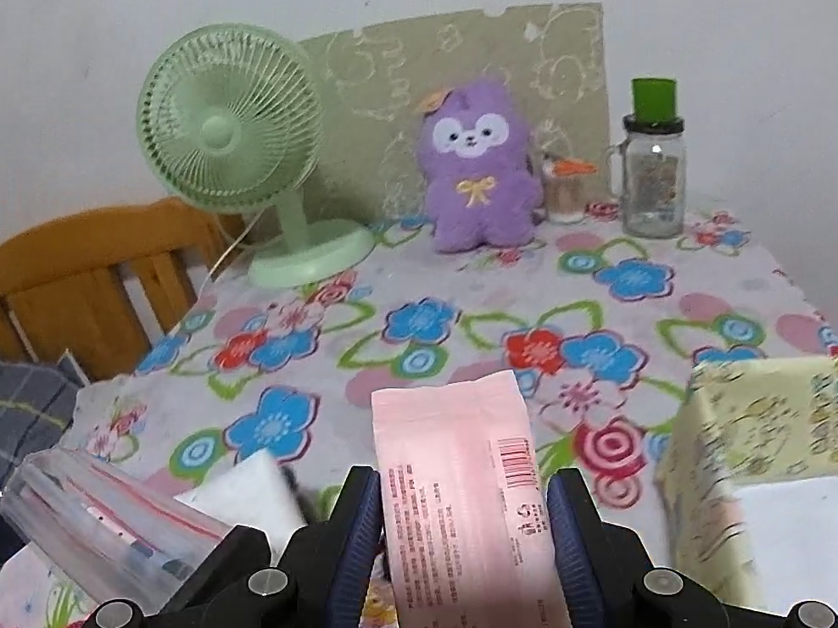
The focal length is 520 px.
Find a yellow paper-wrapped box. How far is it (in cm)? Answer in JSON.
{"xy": [786, 434], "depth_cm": 24.3}
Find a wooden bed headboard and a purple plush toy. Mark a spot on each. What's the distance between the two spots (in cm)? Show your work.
Wooden bed headboard: at (51, 285), depth ≈ 80.2 cm
Purple plush toy: at (484, 192), depth ≈ 57.6 cm
Difference in the image plane ≈ 85.1 cm
Depth difference = 80.2 − 57.6 = 22.6 cm
Total distance = √(difference in the image plane² + depth difference²) = √(85.1² + 22.6²) = 88.0 cm
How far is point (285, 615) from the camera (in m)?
0.072
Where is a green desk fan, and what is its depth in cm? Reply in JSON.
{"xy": [230, 108], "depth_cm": 44.0}
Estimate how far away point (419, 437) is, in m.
0.124
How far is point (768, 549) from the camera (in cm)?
23.8
